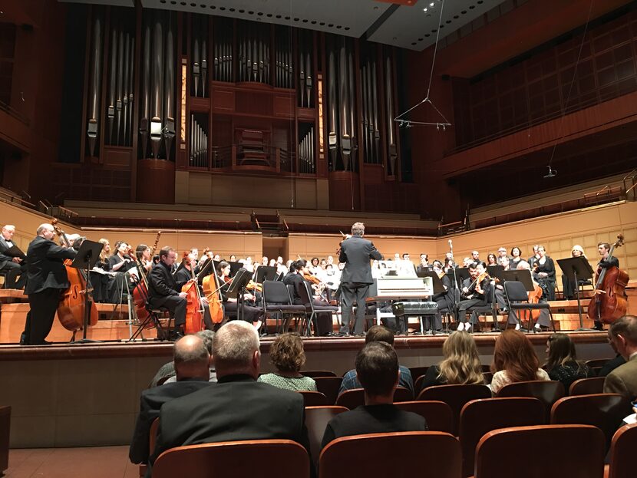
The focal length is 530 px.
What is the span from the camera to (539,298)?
27.6ft

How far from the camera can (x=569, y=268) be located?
674cm

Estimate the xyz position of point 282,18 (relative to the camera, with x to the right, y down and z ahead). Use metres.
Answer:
(-0.97, -5.89, 14.12)

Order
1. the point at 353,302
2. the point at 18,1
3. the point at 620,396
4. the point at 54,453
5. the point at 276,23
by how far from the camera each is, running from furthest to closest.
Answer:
the point at 276,23, the point at 18,1, the point at 353,302, the point at 54,453, the point at 620,396

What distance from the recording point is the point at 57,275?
16.0 ft

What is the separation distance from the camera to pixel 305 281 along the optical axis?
720 centimetres

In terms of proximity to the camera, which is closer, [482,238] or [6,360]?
[6,360]

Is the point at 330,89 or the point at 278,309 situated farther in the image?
the point at 330,89

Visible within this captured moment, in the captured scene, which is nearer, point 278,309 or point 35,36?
point 278,309

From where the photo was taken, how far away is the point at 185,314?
5.88m

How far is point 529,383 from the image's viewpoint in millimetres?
2594

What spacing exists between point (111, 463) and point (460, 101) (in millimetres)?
14966

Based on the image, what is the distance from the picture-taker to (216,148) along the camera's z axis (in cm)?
1510

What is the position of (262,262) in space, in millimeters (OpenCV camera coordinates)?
(-1168, 500, 11133)

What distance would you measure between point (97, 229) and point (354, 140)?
304 inches

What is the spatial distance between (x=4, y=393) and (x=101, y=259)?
3.85 m

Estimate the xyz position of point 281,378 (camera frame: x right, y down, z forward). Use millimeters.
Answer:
(-194, 728, 2762)

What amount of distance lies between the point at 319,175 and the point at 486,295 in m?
8.25

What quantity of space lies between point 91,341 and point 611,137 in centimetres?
1243

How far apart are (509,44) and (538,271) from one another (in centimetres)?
731

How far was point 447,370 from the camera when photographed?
2.93 meters

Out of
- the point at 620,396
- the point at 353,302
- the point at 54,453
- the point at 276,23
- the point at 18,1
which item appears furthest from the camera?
the point at 276,23

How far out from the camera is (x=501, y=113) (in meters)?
15.2
